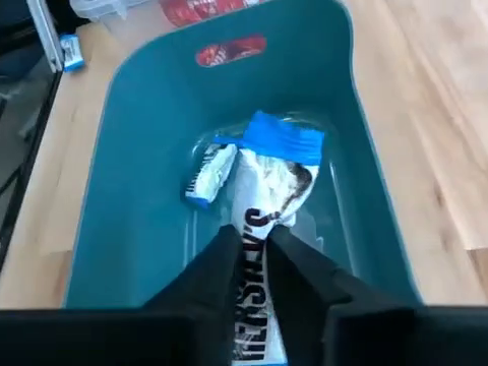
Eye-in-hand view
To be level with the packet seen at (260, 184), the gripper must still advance 9 mm.
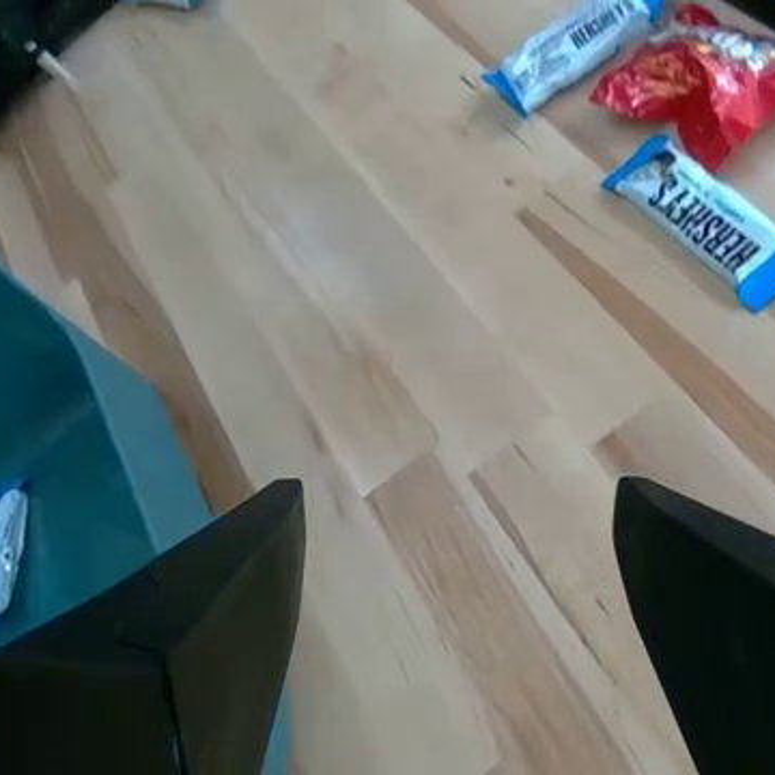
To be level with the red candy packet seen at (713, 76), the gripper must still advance 224 mm.
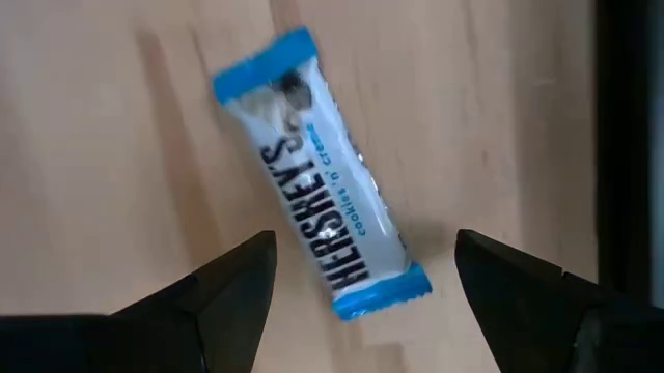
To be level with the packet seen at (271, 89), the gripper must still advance 9 mm.
